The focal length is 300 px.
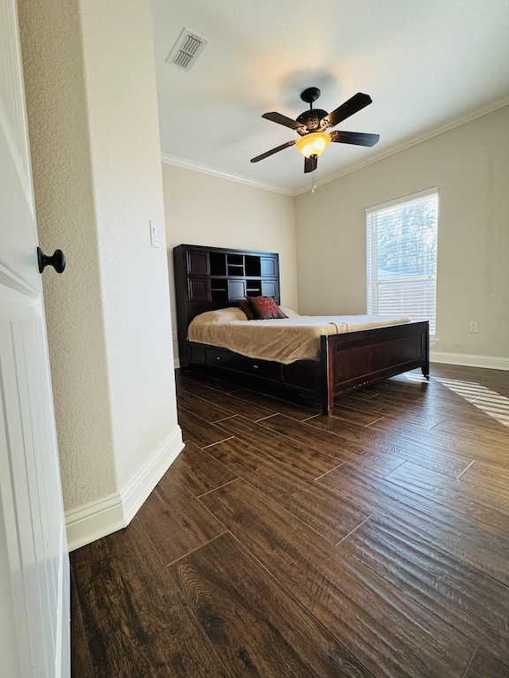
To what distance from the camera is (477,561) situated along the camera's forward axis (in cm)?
91

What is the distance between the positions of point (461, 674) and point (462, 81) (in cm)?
385

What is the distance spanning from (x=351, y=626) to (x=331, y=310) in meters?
4.22

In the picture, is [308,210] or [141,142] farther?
[308,210]

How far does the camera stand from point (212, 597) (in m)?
0.81

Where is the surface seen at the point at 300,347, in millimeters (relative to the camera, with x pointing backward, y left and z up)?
(-2197, -339, -55)

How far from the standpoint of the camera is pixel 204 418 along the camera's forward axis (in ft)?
6.84

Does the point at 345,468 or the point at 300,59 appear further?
the point at 300,59

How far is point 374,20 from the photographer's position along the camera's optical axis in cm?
198

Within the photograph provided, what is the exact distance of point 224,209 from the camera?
4234 mm

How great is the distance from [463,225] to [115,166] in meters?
3.57

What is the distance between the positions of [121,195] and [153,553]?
128cm

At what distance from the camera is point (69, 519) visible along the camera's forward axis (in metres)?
0.95

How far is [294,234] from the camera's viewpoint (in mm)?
5079

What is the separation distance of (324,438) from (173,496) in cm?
90

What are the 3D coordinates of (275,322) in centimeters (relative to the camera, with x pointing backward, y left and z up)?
(-289, -20, 17)

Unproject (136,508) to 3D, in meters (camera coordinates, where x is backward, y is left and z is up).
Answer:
(-1.14, 0.45, -0.64)

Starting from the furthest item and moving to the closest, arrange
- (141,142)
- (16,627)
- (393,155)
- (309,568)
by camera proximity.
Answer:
(393,155) → (141,142) → (309,568) → (16,627)

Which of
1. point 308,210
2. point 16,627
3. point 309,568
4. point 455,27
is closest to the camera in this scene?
point 16,627

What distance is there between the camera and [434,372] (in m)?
3.15

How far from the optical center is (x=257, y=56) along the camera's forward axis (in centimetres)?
219

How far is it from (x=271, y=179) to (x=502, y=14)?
2.87 meters

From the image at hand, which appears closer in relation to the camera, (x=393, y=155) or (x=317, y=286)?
(x=393, y=155)
